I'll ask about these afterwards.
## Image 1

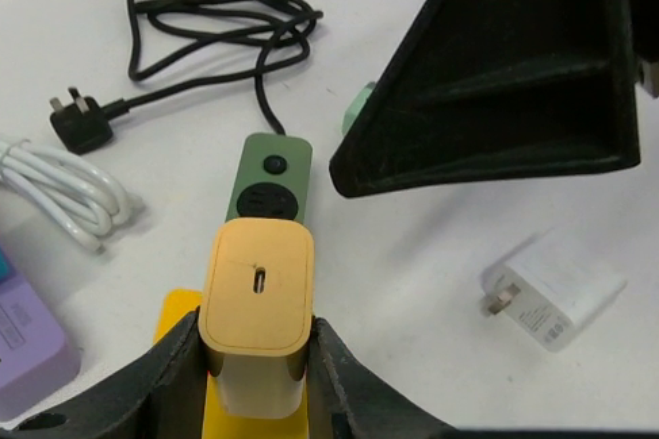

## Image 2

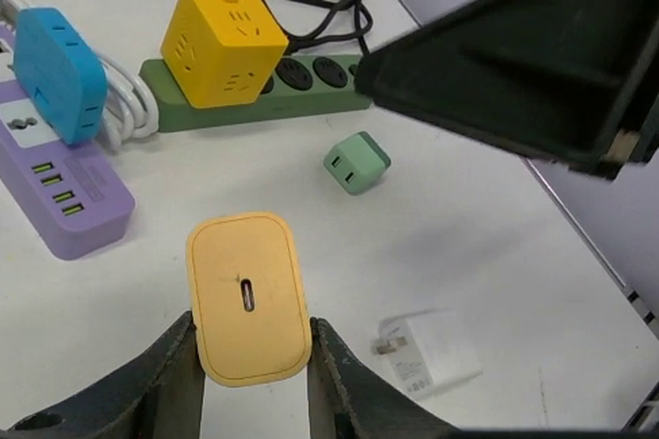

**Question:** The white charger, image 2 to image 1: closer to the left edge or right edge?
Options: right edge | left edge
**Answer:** right edge

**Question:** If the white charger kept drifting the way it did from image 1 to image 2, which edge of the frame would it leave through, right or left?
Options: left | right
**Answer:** left

